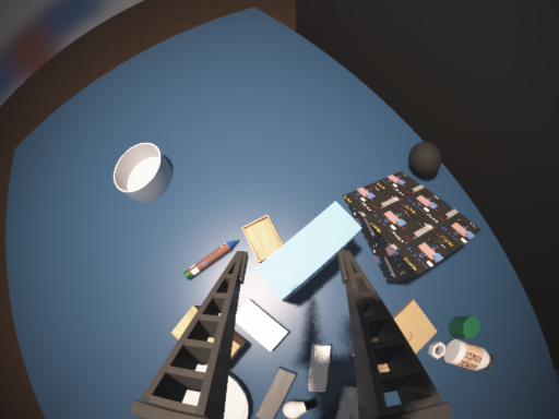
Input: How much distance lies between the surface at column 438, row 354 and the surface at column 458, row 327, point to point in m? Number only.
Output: 0.055
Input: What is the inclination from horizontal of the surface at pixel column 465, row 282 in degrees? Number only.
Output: 0
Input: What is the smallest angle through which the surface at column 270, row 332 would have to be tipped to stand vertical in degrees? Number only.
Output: 90
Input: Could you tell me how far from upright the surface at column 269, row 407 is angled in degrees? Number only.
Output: 89
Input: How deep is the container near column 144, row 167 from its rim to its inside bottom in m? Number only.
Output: 0.047
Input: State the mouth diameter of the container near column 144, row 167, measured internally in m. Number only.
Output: 0.104
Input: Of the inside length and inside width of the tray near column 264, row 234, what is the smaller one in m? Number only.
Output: 0.044
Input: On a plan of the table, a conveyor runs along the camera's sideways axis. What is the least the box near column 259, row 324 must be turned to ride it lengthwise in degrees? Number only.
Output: 40
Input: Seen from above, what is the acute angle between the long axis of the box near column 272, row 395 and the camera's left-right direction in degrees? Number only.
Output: 67
